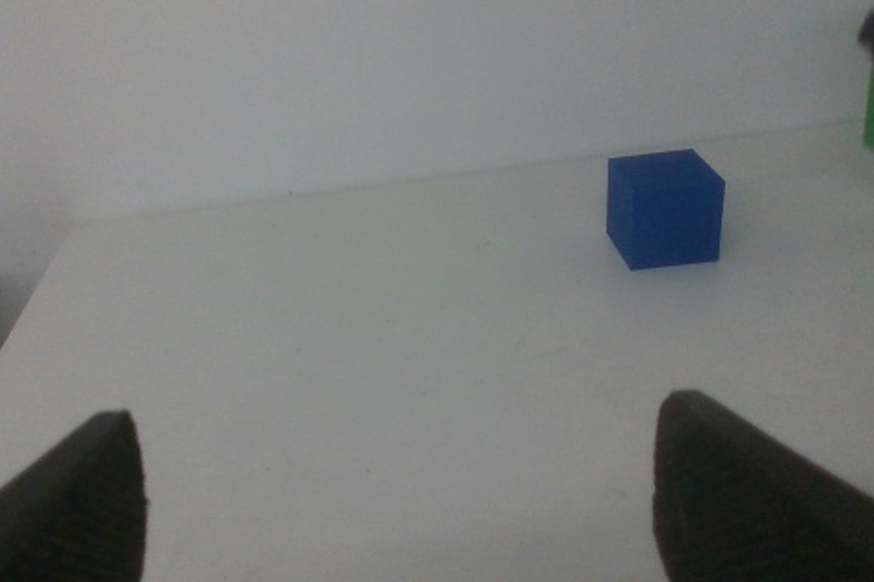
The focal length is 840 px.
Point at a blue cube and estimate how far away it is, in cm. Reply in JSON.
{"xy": [666, 190], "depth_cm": 47.0}
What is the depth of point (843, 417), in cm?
36.7
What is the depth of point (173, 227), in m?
0.64
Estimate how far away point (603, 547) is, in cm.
32.2
